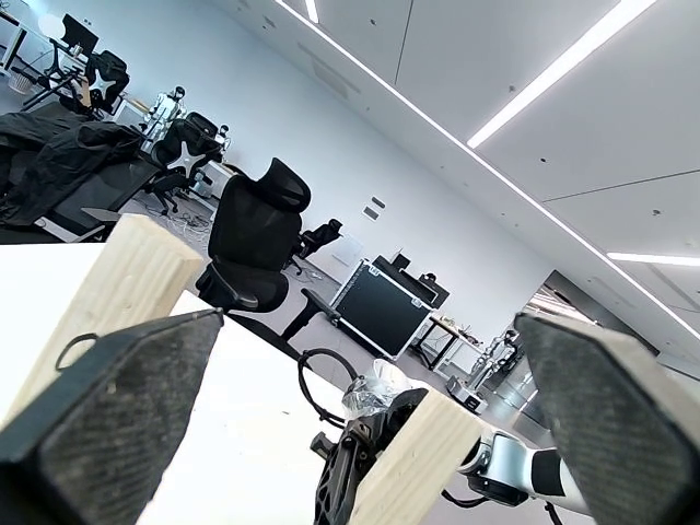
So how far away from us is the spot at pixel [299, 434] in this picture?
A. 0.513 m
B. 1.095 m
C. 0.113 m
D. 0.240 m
A
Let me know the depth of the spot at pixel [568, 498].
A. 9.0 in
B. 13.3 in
B
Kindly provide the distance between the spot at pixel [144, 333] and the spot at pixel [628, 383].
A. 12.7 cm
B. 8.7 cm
B
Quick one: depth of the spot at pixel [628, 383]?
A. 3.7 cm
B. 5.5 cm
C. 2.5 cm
B
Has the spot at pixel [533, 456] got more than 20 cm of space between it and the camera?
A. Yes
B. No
A
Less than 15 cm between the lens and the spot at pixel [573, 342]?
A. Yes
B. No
A
